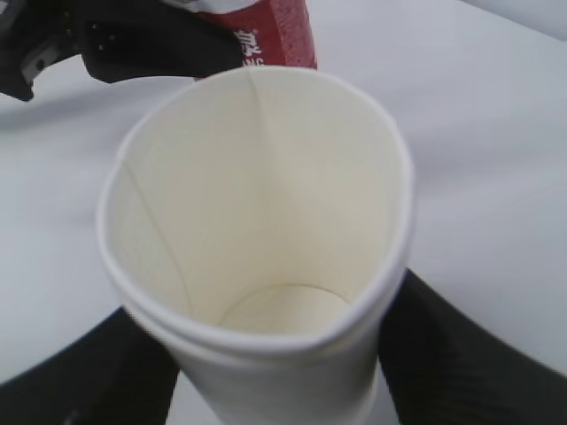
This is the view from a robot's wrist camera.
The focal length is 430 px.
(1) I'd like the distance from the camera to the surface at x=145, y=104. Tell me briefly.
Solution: The camera is separated from the surface at x=145, y=104 by 43.0 centimetres.
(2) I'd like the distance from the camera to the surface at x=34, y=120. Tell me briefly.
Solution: The camera is separated from the surface at x=34, y=120 by 43.8 centimetres.
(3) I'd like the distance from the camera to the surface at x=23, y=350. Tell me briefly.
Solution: The camera is separated from the surface at x=23, y=350 by 21.8 centimetres.
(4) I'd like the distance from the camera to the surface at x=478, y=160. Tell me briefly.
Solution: The camera is separated from the surface at x=478, y=160 by 28.2 centimetres.
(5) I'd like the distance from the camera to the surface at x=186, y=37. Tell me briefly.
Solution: The camera is separated from the surface at x=186, y=37 by 17.5 centimetres.
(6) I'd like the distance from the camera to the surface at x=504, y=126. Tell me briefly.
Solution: The camera is separated from the surface at x=504, y=126 by 30.7 centimetres.
